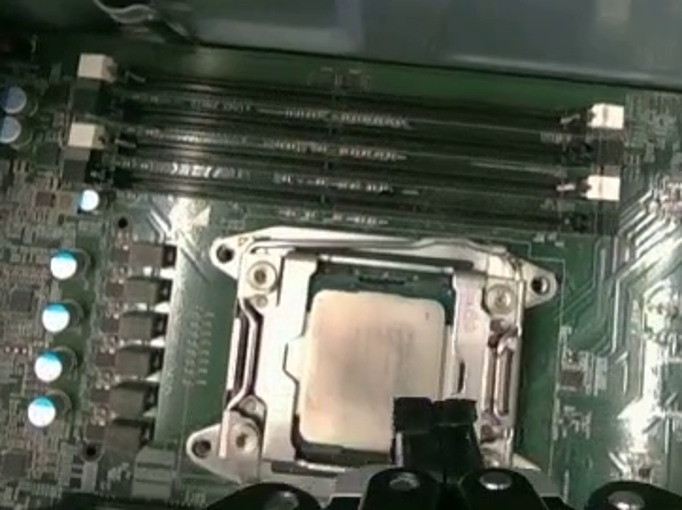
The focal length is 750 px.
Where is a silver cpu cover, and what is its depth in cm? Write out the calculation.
Position in the image: (324, 358)
Edges: (231, 346), (517, 382)
Apparent size = √((517 − 231)² + (382 − 346)²) = 288 px
Actual size ≈ 8.3 cm
Distance = focal length × actual size ÷ apparent size = 750 × 8.3 ÷ 288 = 21.6 cm
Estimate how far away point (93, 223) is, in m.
0.223
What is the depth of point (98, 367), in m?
0.216
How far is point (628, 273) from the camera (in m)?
0.223
